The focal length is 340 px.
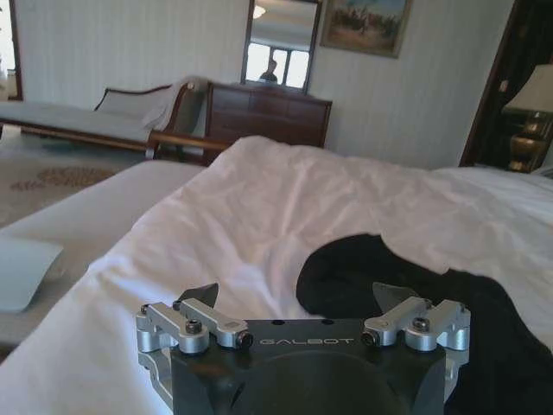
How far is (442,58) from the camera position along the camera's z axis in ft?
11.13

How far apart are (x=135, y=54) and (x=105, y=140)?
3.530ft

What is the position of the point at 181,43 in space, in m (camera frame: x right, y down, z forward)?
(-0.972, -1.709, 3.451)

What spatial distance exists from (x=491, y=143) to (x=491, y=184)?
246.0 cm

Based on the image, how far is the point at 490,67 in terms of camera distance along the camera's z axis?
339.6 cm

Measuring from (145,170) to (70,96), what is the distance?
9.414 feet

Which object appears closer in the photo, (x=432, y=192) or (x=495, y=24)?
(x=432, y=192)

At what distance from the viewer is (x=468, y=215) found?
0.99 meters

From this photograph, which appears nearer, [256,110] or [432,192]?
[432,192]

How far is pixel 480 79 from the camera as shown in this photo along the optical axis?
3441 millimetres

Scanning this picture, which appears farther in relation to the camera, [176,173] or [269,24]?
[269,24]

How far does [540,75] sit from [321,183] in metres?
2.15

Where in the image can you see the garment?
[492,316]

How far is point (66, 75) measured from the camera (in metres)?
3.60

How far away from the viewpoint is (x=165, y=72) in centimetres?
354.8

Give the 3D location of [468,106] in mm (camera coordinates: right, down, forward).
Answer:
(1991, -1093, 3526)

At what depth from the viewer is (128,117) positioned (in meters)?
3.44

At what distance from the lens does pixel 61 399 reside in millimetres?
257
